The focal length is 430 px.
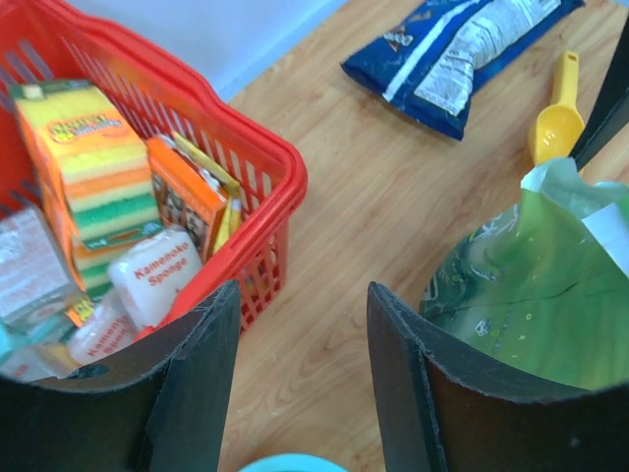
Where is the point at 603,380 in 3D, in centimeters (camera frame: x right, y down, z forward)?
(13.1, 6.5, 19.3)

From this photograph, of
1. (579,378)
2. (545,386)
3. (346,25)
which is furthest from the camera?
(346,25)

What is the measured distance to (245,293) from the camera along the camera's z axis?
13.74 inches

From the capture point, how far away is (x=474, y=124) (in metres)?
0.55

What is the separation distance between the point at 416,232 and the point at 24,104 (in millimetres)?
411

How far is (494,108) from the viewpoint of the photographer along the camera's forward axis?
558mm

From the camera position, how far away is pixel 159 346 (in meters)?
0.09

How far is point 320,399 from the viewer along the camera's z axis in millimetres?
439

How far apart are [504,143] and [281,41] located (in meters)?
0.34

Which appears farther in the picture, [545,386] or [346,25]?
[346,25]

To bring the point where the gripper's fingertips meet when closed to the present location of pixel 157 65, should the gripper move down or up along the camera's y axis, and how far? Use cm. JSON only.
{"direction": "up", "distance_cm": 14.1}

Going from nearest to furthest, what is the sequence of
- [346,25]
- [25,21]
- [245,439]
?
1. [25,21]
2. [245,439]
3. [346,25]

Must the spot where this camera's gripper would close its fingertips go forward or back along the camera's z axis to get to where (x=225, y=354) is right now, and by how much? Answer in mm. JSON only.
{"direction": "back", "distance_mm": 33}

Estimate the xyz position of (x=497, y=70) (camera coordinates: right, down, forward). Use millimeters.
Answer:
(234, -212, 547)

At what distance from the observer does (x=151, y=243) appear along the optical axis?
0.34 meters

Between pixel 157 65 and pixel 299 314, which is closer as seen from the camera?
pixel 157 65

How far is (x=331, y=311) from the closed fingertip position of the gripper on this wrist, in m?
0.33

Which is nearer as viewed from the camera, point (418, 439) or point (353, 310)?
point (418, 439)

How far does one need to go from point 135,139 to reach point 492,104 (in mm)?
444

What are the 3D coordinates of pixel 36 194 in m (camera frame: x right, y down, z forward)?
(-0.300, -0.045, 0.449)

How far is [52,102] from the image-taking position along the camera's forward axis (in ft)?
1.20

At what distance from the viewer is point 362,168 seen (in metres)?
0.54

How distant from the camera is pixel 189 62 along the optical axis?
21.05 inches

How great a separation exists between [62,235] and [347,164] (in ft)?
1.08

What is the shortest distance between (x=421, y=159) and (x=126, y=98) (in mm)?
343

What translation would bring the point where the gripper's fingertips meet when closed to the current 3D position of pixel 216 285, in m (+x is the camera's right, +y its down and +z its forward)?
(-0.052, 0.010, 0.095)

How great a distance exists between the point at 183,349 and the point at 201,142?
275 mm
